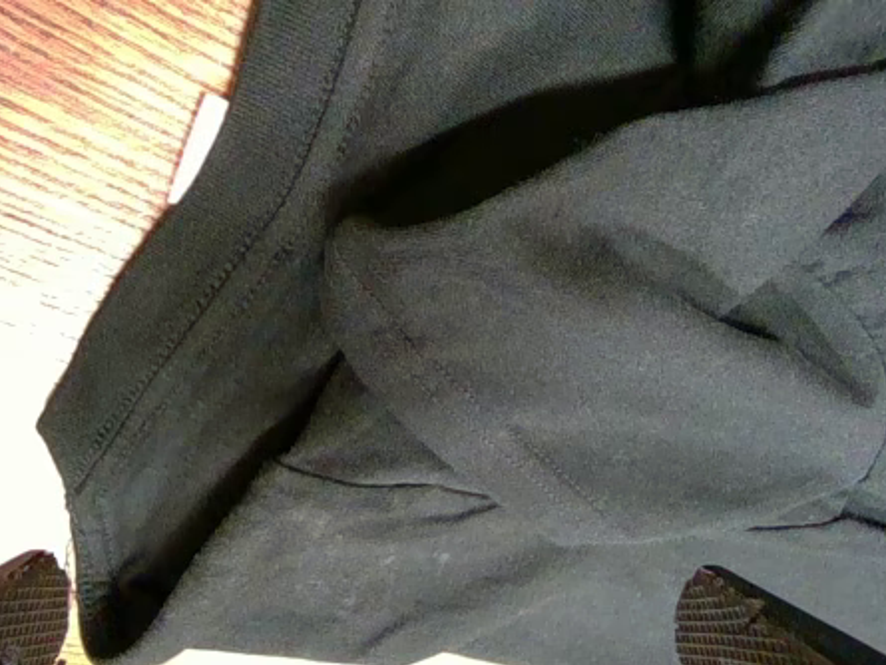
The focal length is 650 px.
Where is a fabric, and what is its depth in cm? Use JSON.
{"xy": [548, 337], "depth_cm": 16.2}
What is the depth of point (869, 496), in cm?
23.0
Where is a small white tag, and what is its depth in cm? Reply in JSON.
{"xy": [208, 120], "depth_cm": 13.9}
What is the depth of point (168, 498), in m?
0.185
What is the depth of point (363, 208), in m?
0.150
